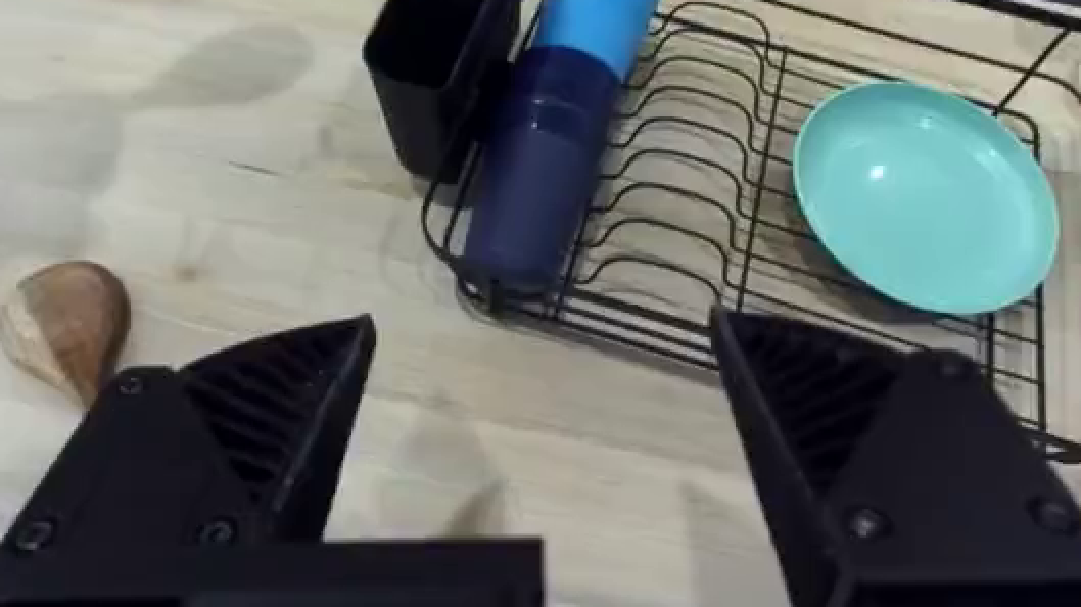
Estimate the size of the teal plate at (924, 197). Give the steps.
Physical size: about 17.6 cm
Edge pixels: (809, 116), (1042, 279)
Size in the image = sqrt((1042 - 809)^2 + (279 - 116)^2) = 284 px
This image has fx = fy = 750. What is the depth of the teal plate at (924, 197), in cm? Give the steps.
Distance from the camera = focal length * physical size / size in the image = 750 * 17.6 / 284 = 46.5 cm
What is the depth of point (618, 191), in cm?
51.8
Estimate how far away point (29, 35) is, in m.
0.545
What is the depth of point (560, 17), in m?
0.469
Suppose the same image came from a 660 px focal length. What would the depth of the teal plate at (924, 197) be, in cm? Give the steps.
Distance from the camera = focal length * physical size / size in the image = 660 * 17.6 / 284 = 40.9 cm
